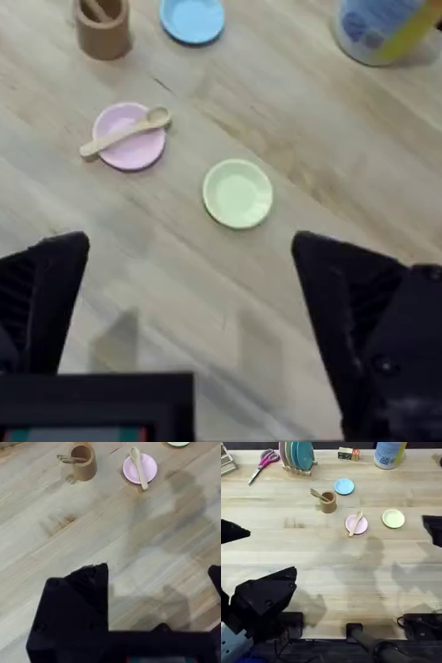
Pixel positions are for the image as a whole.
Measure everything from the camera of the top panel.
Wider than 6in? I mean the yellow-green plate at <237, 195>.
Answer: no
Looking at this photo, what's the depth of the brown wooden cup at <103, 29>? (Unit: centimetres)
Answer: 47cm
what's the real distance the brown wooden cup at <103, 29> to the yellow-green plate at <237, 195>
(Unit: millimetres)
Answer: 226mm
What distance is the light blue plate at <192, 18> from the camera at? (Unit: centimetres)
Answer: 55cm
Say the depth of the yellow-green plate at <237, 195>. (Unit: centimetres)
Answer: 50cm
